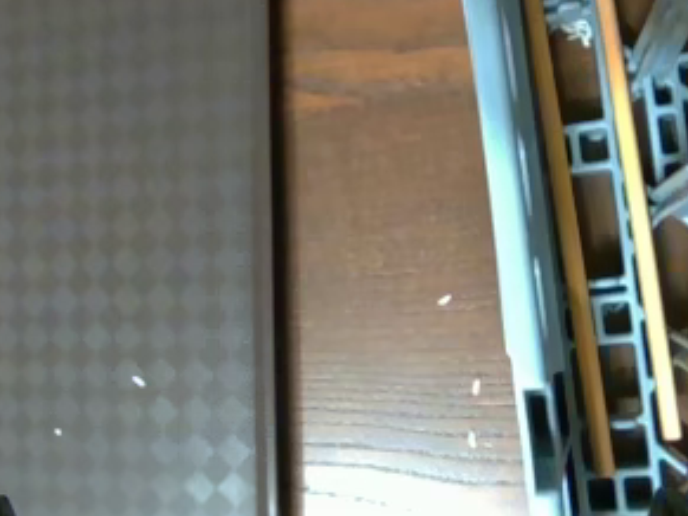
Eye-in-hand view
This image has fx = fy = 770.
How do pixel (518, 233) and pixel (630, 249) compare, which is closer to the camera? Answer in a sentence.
Comparing pixel (518, 233) with pixel (630, 249), the nearer to the camera is pixel (518, 233).

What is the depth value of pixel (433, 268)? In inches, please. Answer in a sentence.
Measured from the camera, pixel (433, 268) is 13.0 inches away.

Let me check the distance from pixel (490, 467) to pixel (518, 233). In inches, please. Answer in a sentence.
The Euclidean distance from pixel (490, 467) to pixel (518, 233) measures 5.4 inches.

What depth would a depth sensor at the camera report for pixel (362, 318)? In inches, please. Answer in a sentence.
The photo places pixel (362, 318) at a depth of 13.3 inches.

